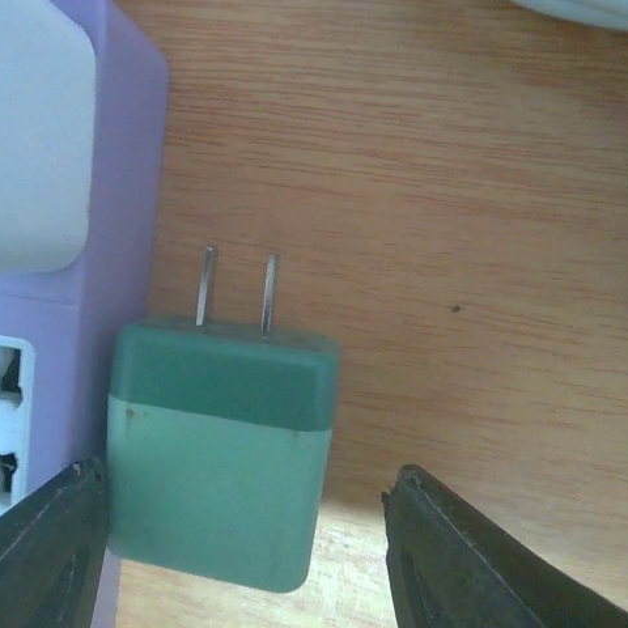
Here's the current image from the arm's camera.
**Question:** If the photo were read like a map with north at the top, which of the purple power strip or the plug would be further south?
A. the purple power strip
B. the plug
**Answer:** B. the plug

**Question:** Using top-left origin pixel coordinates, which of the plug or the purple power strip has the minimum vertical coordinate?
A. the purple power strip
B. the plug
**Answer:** A. the purple power strip

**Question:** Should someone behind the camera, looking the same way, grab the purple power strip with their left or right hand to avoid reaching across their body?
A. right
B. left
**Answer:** B. left

